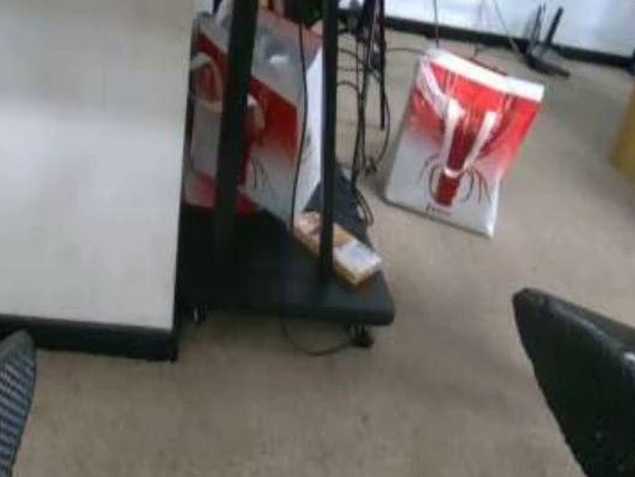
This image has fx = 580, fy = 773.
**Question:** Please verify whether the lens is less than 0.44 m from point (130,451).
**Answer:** no

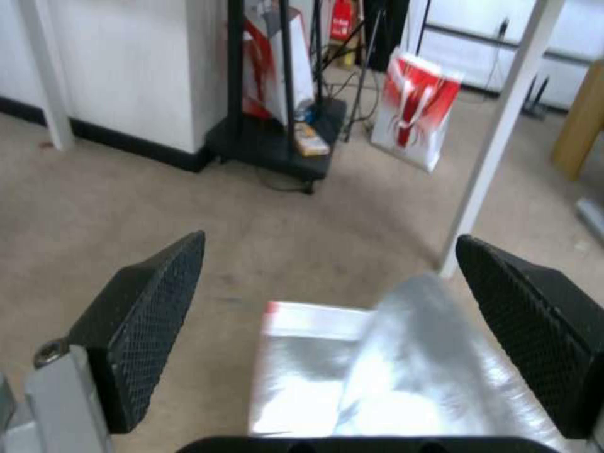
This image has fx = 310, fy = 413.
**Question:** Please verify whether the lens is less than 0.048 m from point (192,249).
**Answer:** no

